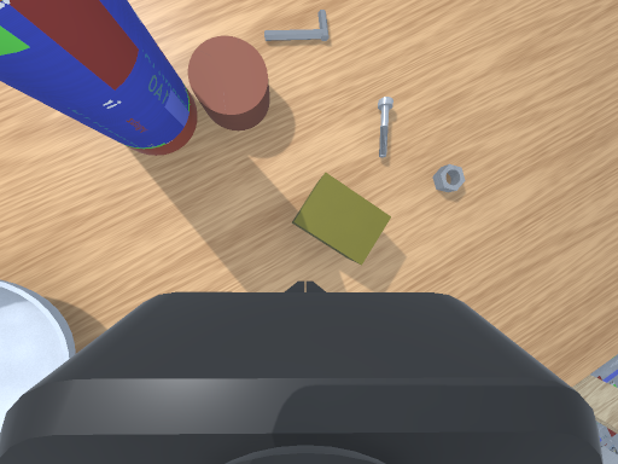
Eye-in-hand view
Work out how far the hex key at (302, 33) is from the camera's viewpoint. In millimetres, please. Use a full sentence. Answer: The distance from the camera to the hex key at (302, 33) comes out to 175 mm.
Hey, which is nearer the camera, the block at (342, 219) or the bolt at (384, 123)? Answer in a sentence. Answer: In the comparison between the block at (342, 219) and the bolt at (384, 123), the closer to the camera is the block.
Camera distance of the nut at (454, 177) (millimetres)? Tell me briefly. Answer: The camera depth at the nut at (454, 177) is 194 mm.
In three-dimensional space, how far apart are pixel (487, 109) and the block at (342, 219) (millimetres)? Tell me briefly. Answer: Pixel (487, 109) and the block at (342, 219) are 171 mm apart.
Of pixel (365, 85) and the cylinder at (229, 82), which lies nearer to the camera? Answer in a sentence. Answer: Between pixel (365, 85) and the cylinder at (229, 82), the lens is nearest to the cylinder at (229, 82).
